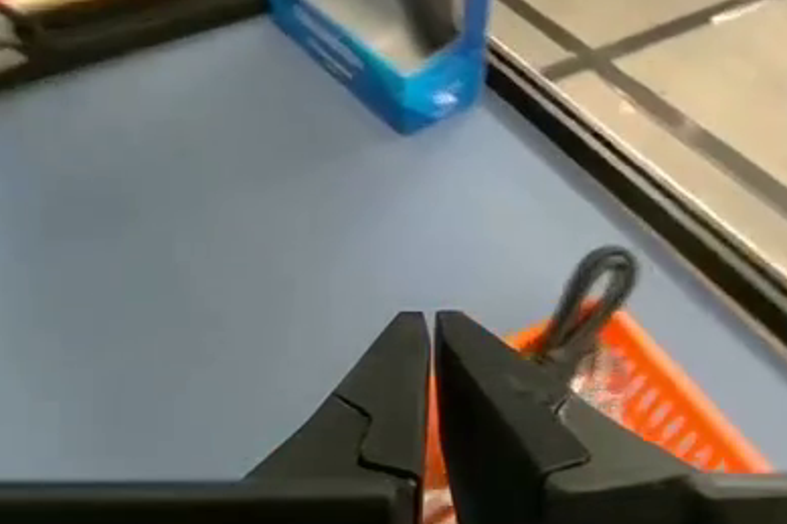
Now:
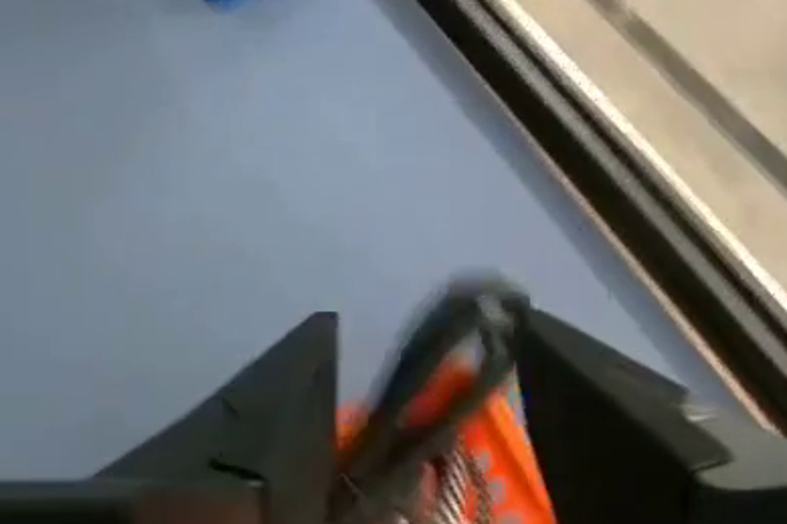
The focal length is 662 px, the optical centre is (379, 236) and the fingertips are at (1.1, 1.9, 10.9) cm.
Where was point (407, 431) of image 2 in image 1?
[571, 329]
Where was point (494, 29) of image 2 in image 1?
[594, 142]
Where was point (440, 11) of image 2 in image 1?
[552, 131]
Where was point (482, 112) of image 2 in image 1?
[589, 192]
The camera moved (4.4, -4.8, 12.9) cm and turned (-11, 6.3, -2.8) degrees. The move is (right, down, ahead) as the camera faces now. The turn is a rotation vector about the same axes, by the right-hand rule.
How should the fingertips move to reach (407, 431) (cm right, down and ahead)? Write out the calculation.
In image 1: (571, 329)
Lens distortion: small
With the camera's turn undone = (571, 329) rotated by (11, -6.3, 2.8) degrees = (491, 208)
Disparity in y = 208 − 431 = -223 px
Pixels from centre = 208 − 236 = -28 px
Depth = (focal length × move down − pixels from centre × move ahead) ÷ disparity = (662 × (-4.8) − (-28) × 12.9) ÷ (-223) = (-3177.6 − (-361.2)) ÷ (-223) = -2816.4 ÷ (-223) = 12.6 cm
Right of the camera = (x − centre x) × depth ÷ focal length = (407 − 379) × 12.6 ÷ 662 = 0.5 cm
Down from the camera = (y − centre y) × depth ÷ focal length = (431 − 236) × 12.6 ÷ 662 = 3.7 cm
From the fingertips = (right, down, depth) − fingertips = (0.5, 3.7, 12.6) − (1.1, 1.9, 10.9) = (-0.6, 1.8, 1.7) cm
Between the fingers? no
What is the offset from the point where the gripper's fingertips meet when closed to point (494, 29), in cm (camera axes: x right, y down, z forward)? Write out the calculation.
In image 1: (594, 142)
Lens distortion: small
With the camera's turn undone = (594, 142) rotated by (11, -6.3, 2.8) degrees = (531, 21)
Disparity in x = 531 − 494 = 37 px
Pixels from centre = 531 − 379 = 152 px
Depth = (focal length × move right − pixels from centre × move ahead) ÷ disparity = (662 × 4.4 − 152 × 12.9) ÷ 37 = (2912.8 − 1960.8) ÷ 37 = 952 ÷ 37 = 25.7 cm
Right of the camera = (x − centre x) × depth ÷ focal length = (494 − 379) × 25.7 ÷ 662 = 4.5 cm
Down from the camera = (y − centre y) × depth ÷ focal length = (29 − 236) × 25.7 ÷ 662 = -8.0 cm
From the fingertips = (right, down, depth) − fingertips = (4.5, -8.0, 25.7) − (1.1, 1.9, 10.9) = (3.4, -9.9, 14.8) cm
Between the fingers? no
